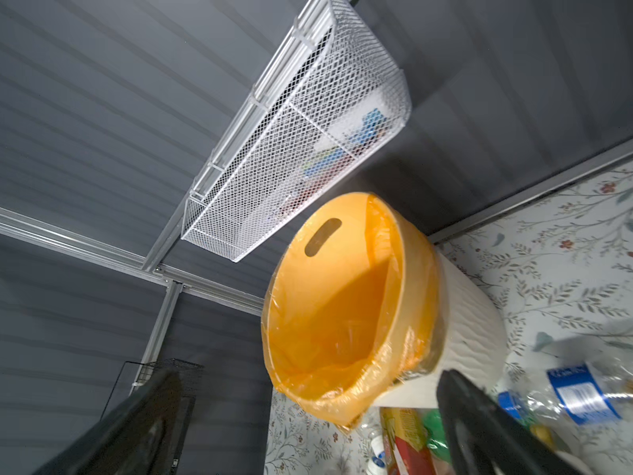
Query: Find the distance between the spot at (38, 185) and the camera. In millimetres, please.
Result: ~548 millimetres
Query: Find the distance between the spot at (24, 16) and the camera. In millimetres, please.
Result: ~307 millimetres
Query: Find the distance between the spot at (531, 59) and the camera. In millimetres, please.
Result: ~334 millimetres
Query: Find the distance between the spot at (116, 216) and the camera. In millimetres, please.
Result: ~625 millimetres
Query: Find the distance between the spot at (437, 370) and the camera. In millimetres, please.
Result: ~309 millimetres
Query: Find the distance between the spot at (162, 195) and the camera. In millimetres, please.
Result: ~560 millimetres
